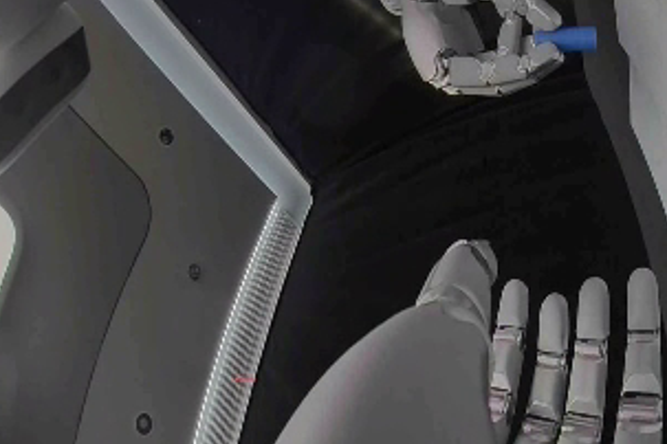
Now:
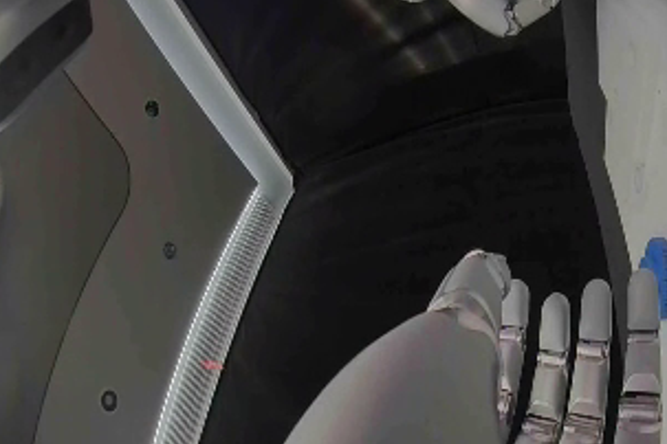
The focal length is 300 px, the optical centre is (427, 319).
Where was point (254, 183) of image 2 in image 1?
[272, 197]
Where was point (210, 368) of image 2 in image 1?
[242, 382]
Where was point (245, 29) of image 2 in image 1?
[251, 47]
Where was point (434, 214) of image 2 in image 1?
[456, 206]
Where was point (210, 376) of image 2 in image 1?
[243, 390]
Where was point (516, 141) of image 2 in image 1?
[533, 123]
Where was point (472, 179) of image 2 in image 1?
[491, 166]
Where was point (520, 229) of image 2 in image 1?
[545, 211]
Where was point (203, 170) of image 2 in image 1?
[221, 190]
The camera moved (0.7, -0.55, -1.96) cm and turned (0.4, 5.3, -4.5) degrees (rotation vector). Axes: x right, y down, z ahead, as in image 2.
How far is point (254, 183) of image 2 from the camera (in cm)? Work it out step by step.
Same point in image 1: (272, 197)
Lens distortion: too large to triangulate
Depth ≈ 151.7 cm
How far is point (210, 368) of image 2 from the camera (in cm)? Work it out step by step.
Same point in image 1: (242, 382)
Lens distortion: too large to triangulate
Depth ≈ 126.4 cm
